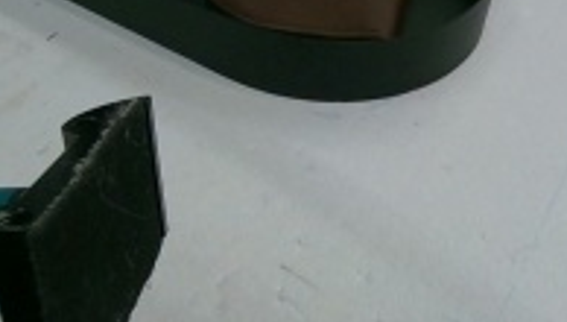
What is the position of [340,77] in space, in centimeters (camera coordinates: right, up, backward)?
(2.2, 3.2, -24.2)

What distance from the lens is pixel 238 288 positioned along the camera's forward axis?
19.3 centimetres

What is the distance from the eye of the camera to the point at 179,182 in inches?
8.71

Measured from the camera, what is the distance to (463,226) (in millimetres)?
210

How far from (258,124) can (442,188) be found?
0.237 ft

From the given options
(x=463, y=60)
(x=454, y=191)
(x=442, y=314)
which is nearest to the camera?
(x=442, y=314)

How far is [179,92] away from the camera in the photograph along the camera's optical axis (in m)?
0.253

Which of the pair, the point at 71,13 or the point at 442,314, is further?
the point at 71,13

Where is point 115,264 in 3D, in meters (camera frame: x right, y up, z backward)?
(-0.023, -0.014, -0.090)

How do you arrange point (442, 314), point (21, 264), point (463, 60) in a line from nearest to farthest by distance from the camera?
point (21, 264), point (442, 314), point (463, 60)

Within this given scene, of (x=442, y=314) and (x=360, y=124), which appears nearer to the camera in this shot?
(x=442, y=314)

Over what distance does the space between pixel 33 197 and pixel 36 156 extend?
0.161 metres

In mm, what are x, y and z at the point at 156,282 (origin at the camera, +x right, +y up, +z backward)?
(-38, -36, -194)

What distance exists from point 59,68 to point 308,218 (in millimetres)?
123

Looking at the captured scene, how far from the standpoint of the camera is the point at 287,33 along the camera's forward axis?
0.771ft

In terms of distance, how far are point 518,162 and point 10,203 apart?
0.633 ft

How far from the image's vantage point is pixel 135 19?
0.890ft

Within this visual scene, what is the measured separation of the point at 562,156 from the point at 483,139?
0.030 meters

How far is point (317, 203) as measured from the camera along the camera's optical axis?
21.6 centimetres

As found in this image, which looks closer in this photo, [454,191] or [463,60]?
[454,191]

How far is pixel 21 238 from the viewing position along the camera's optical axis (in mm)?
71

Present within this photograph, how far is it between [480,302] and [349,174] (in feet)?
0.210

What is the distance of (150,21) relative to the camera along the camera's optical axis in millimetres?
267
